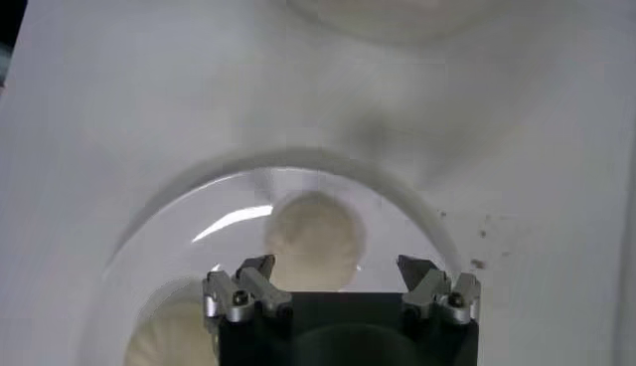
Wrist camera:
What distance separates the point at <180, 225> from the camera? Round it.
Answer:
around 0.27 metres
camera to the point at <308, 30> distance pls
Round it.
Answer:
around 0.31 metres
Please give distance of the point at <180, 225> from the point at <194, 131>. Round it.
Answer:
around 0.08 metres
